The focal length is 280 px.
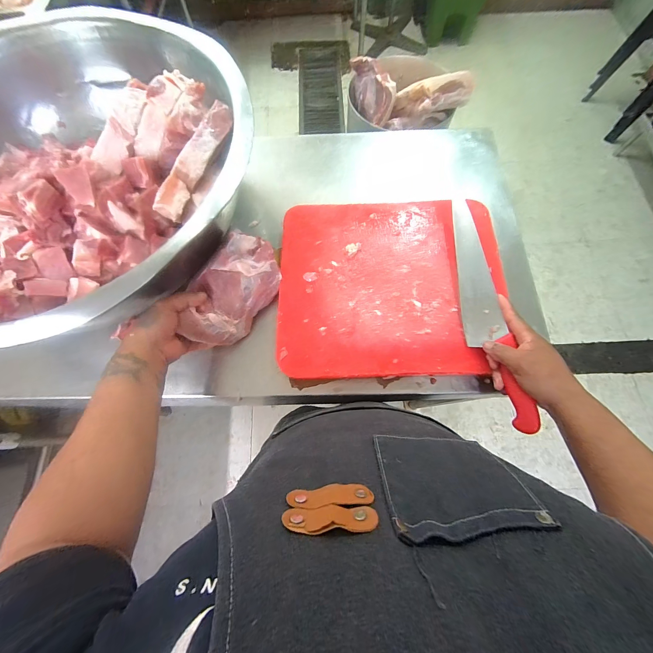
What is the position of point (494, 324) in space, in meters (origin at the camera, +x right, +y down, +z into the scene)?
(0.258, -0.002, 0.437)

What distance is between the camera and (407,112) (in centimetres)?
130.3

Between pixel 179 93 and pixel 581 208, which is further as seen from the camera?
pixel 581 208

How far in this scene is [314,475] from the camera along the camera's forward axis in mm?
250

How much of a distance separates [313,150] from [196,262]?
39.2 cm

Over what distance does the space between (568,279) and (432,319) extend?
156.8cm

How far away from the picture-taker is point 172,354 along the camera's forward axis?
426 millimetres

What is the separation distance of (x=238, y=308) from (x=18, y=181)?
0.362 meters

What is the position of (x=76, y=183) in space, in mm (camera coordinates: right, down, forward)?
(-365, -209, 415)

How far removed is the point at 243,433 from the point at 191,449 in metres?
0.258

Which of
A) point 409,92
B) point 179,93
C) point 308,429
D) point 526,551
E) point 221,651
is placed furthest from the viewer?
point 409,92

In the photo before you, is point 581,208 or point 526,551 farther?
point 581,208

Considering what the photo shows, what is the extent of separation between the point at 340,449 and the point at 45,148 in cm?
72.3

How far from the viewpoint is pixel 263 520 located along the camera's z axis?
7.89 inches

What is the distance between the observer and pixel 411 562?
0.175 metres

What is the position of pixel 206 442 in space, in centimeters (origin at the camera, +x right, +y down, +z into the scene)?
(-57.5, 55.6, 136.1)

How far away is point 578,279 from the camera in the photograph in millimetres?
1520

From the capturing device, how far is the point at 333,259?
52.0cm

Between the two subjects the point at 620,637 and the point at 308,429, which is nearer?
the point at 620,637

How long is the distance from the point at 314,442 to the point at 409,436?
0.106m

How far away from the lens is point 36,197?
0.402 metres

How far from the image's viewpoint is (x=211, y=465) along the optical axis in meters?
1.346

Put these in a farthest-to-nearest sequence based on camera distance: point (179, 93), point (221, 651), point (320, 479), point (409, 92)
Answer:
point (409, 92) → point (179, 93) → point (320, 479) → point (221, 651)
